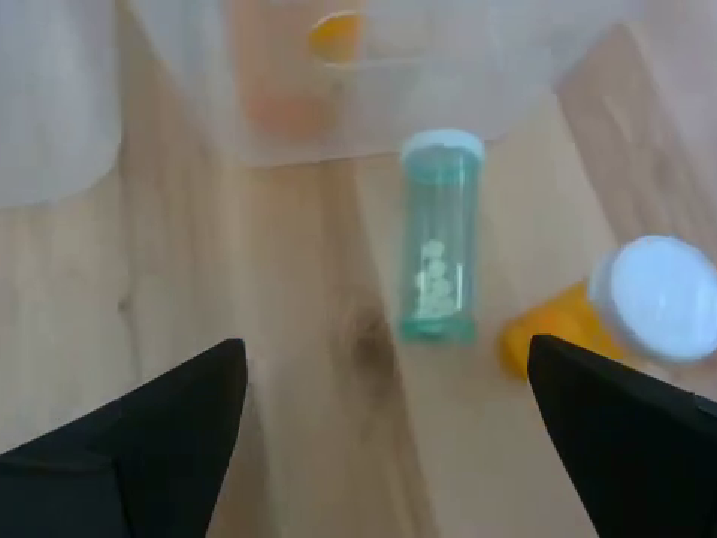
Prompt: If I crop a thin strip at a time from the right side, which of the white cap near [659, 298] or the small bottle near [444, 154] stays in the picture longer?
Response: the small bottle

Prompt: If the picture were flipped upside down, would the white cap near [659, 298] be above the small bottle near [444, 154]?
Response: yes

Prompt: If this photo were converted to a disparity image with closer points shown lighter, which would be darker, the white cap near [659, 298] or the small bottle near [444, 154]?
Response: the small bottle

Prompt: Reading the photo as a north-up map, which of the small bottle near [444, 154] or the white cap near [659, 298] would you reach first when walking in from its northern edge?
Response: the small bottle

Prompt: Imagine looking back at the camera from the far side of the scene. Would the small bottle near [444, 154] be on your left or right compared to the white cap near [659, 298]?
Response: right

